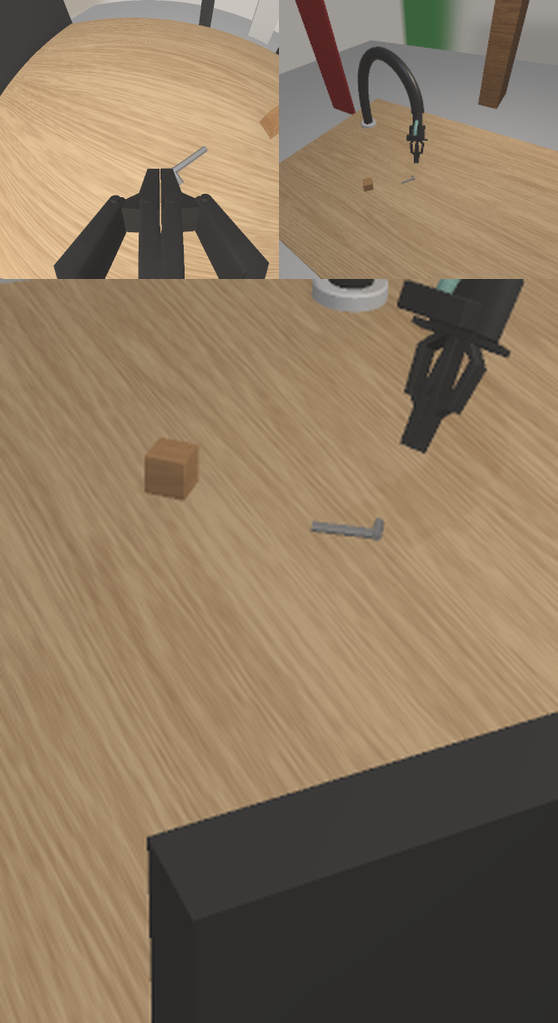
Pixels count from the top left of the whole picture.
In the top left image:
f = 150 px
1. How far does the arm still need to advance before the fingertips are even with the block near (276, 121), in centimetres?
8.2 cm.
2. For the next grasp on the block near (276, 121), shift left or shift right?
Right.
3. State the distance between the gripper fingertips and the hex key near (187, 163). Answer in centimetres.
9.1 cm.
